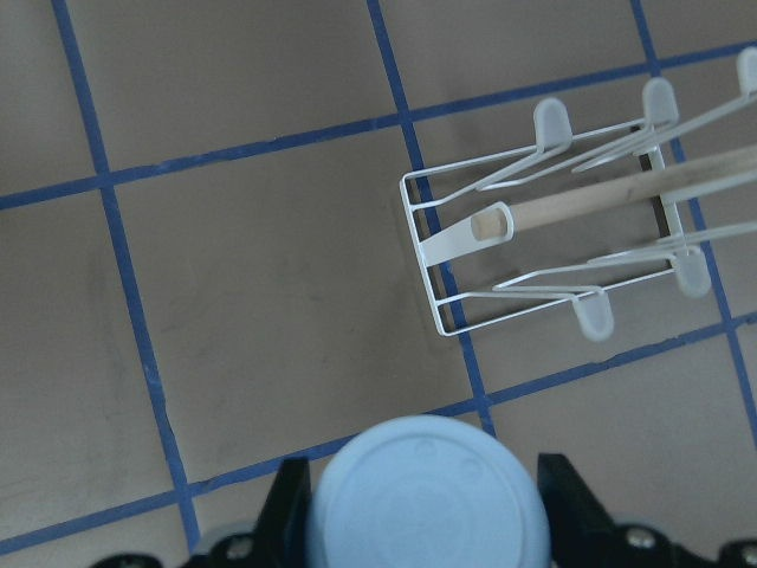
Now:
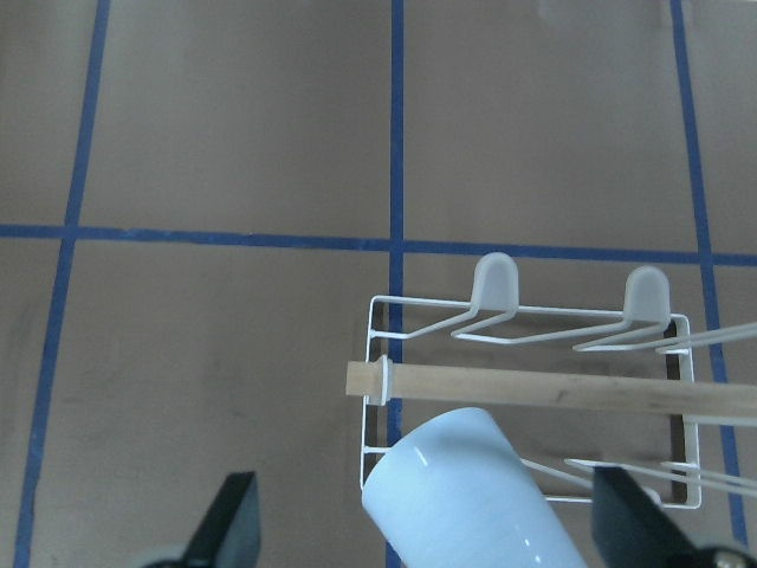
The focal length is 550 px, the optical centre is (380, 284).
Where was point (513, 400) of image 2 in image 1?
[596, 203]
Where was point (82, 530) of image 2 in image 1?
[220, 429]
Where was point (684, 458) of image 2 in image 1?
[669, 232]
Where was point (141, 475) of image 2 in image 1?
[254, 370]
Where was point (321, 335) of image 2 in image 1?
[365, 214]
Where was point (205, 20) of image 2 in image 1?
out of view
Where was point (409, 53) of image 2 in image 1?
out of view
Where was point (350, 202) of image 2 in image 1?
[354, 88]
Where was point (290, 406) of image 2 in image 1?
[358, 280]
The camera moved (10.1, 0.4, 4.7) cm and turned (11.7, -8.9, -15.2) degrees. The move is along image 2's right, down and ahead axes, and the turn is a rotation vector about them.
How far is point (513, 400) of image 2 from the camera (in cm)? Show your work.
Same point in image 1: (596, 203)
Lens distortion: small
Corrected for the turn = (596, 203) rotated by (-11.7, 8.9, 15.2) degrees = (701, 389)
Disparity in x = 701 - 513 = 188 px
Pixels from centre = 701 - 380 = 321 px
Depth = (focal length * move right - pixels from centre * move ahead) / disparity = (550 * 10.1 - 321 * 4.7) / 188 = (5555 - 1508.7) / 188 = 4046.3 / 188 = 21.5 cm
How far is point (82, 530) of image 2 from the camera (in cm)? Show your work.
Same point in image 1: (220, 429)
Lens distortion: small
Corrected for the turn = (220, 429) rotated by (-11.7, 8.9, 15.2) degrees = (253, 509)
Disparity in x = 253 - 82 = 171 px
Pixels from centre = 253 - 380 = -127 px
Depth = (focal length * move right - pixels from centre * move ahead) / disparity = (550 * 10.1 - (-127) * 4.7) / 171 = (5555 - (-596.9)) / 171 = 6151.9 / 171 = 36.0 cm
